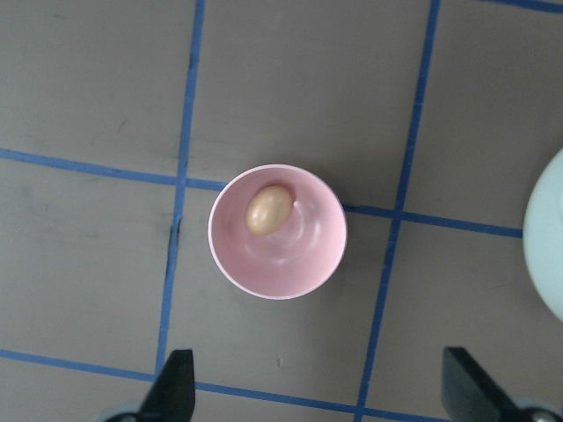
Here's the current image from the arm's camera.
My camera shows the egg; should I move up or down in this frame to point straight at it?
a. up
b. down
a. up
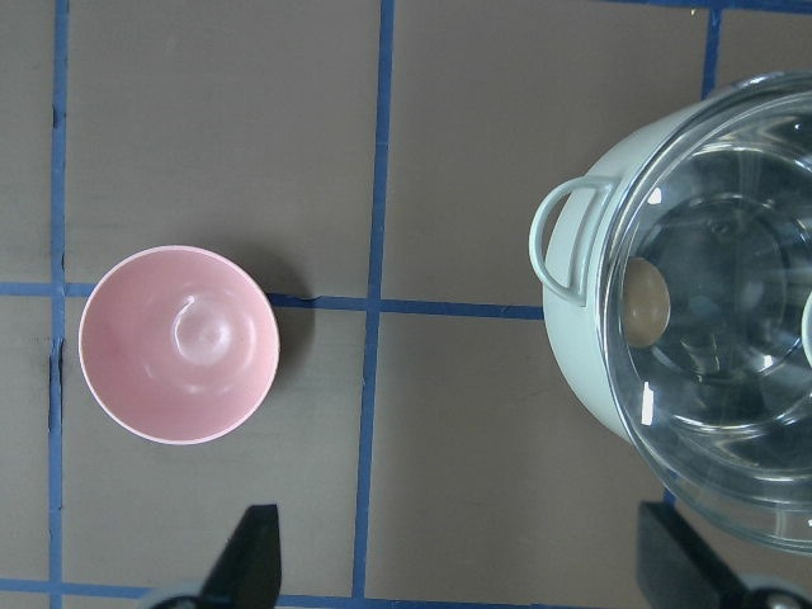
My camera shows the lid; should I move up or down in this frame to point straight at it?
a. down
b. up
b. up
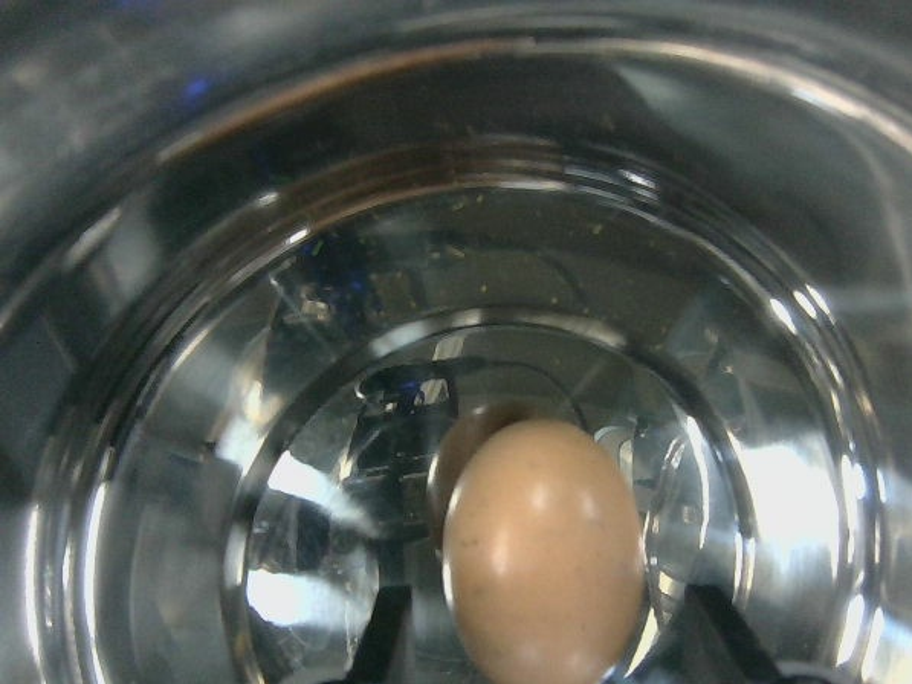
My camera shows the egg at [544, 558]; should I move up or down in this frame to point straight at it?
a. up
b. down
a. up
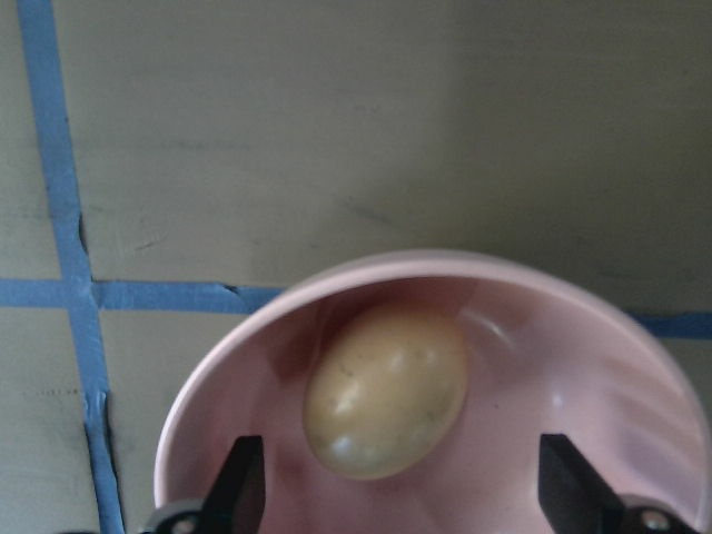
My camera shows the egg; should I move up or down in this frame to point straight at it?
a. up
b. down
a. up
